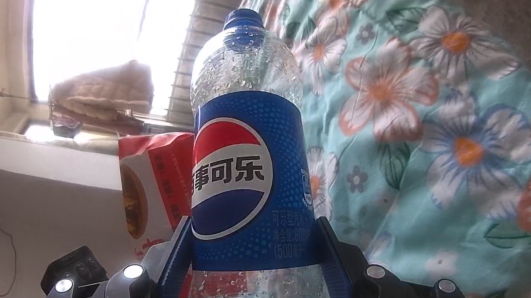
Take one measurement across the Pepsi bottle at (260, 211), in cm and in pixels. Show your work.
Real size: about 5.4 cm
Endpoints: (192, 214), (312, 209)
Apparent size = sqrt((312 - 192)^2 + (214 - 209)^2) = 120 px
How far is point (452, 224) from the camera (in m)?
0.12
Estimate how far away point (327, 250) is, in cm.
9.6
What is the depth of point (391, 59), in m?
0.17
